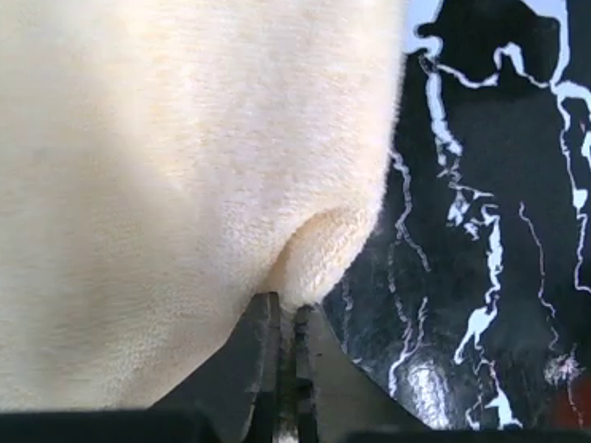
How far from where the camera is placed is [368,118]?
0.150 metres

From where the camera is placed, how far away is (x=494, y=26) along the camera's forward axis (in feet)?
0.605

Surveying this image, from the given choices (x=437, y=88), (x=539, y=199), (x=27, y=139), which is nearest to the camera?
(x=27, y=139)

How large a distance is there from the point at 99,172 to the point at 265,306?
46 millimetres

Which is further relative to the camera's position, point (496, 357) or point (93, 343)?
point (496, 357)

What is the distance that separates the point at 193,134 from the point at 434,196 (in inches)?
3.34

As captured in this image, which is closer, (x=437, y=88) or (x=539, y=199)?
(x=437, y=88)

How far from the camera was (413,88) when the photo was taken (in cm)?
17.7

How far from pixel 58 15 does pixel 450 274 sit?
0.442 feet

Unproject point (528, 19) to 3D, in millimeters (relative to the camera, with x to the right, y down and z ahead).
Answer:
(71, -61, 189)

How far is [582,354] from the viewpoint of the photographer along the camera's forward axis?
0.234 m

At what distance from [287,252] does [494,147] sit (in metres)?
0.087

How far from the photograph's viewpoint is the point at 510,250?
206 millimetres

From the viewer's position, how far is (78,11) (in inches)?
4.75

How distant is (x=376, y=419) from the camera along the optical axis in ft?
0.259

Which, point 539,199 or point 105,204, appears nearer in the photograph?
point 105,204

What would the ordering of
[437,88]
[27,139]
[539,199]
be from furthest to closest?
[539,199] → [437,88] → [27,139]

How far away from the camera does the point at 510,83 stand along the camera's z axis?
0.629 feet

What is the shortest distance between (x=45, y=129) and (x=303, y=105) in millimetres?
55

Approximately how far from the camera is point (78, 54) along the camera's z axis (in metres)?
0.122

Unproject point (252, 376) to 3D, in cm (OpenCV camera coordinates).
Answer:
(-0.7, 2.4, 9.5)

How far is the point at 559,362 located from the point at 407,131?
0.115 metres

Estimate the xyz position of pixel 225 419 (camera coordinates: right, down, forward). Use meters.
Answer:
(-0.009, 0.025, 0.077)
